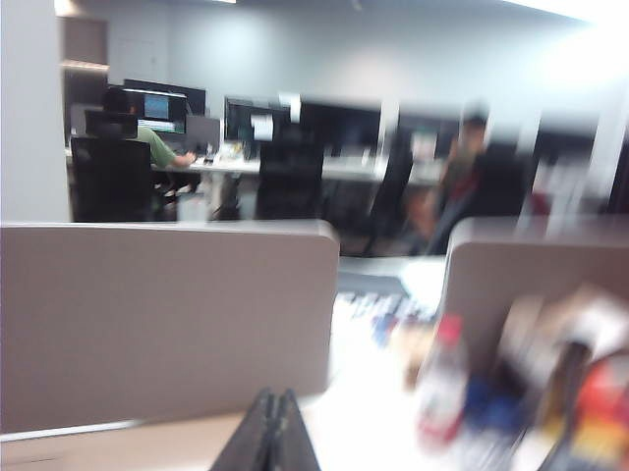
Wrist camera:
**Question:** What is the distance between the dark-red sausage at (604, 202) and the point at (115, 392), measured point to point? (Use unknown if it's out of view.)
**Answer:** unknown

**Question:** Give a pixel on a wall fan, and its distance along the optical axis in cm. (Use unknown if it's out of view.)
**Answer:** unknown

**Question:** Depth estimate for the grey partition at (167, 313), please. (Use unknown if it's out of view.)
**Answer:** about 67.0 centimetres

